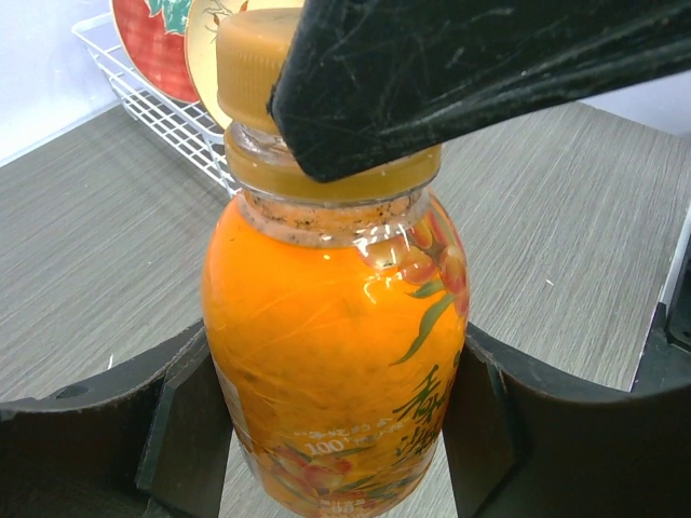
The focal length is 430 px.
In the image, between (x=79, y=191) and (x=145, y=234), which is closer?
(x=145, y=234)

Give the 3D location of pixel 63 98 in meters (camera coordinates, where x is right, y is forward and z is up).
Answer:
(-0.380, 0.561, 0.218)

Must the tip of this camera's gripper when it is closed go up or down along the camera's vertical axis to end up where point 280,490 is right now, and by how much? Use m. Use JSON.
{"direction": "down", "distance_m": 0.044}

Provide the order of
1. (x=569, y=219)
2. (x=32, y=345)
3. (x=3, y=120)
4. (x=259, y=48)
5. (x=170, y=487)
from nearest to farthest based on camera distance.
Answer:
(x=259, y=48)
(x=170, y=487)
(x=32, y=345)
(x=569, y=219)
(x=3, y=120)

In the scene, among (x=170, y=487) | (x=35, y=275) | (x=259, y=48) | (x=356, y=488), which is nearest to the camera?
(x=259, y=48)

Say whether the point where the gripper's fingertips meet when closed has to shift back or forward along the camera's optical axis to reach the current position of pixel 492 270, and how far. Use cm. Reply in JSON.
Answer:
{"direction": "forward", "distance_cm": 28.3}

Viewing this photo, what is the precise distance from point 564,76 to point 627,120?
0.699 metres

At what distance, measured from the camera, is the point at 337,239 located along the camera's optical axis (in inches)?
2.90

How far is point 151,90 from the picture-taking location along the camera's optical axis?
0.431 metres

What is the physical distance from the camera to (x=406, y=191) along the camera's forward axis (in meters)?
0.072

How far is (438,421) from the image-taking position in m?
0.109

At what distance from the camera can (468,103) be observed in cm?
5.0

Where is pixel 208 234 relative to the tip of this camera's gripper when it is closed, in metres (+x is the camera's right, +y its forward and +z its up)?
(-0.143, 0.303, 0.047)

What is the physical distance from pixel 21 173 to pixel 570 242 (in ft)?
2.104

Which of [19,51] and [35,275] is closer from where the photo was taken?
[35,275]

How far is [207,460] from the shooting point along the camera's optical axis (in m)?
0.106

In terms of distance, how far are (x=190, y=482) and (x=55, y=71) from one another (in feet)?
2.077

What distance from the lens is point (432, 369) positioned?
0.284 feet

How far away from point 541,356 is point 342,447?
0.334m

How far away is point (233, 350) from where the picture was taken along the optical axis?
8.4 centimetres

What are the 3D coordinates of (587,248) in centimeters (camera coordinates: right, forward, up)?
(26.0, 45.4, 1.4)

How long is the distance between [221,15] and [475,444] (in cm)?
46.5

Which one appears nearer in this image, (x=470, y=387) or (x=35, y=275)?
(x=470, y=387)

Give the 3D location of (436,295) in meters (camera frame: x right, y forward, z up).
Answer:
(0.017, 0.081, -0.006)

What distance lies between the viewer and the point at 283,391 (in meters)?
0.083

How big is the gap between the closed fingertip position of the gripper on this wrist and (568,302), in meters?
0.342

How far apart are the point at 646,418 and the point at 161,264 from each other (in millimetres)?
440
